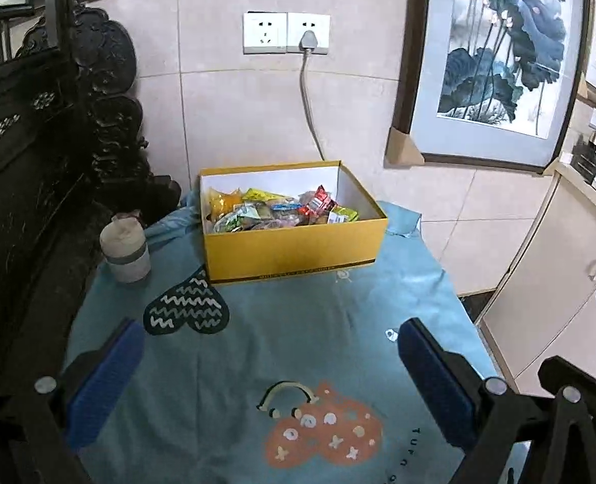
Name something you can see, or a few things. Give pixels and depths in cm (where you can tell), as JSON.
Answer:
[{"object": "teal cloth", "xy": [271, 343], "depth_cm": 46.4}, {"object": "cream cabinet", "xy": [574, 293]}, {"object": "cable", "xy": [307, 107]}, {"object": "lid", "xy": [126, 247], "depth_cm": 44.6}, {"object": "yellow cardboard box", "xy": [296, 247], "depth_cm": 52.8}]

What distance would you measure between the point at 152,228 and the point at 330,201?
0.366 metres

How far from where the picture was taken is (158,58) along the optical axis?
497mm

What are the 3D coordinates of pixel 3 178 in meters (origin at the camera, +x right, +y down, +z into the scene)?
(-0.388, -0.082, 0.270)

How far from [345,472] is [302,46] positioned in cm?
70.1

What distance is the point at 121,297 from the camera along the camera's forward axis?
0.487 meters

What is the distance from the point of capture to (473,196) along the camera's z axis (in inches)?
34.16

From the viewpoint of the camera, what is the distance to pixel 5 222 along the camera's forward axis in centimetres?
27.8

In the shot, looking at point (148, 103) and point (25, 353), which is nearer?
point (25, 353)

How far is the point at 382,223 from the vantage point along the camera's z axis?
0.545 meters

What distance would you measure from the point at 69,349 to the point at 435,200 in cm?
93.9

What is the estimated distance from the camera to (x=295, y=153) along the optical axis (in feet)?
2.276

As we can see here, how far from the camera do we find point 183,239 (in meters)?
0.614

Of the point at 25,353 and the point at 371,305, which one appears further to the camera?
the point at 371,305

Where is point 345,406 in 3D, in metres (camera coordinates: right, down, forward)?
(0.069, 0.227, 0.388)

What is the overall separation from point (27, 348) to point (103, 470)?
19.3cm

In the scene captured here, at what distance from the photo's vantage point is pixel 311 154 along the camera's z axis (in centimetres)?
70.1

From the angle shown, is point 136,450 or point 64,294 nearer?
point 136,450
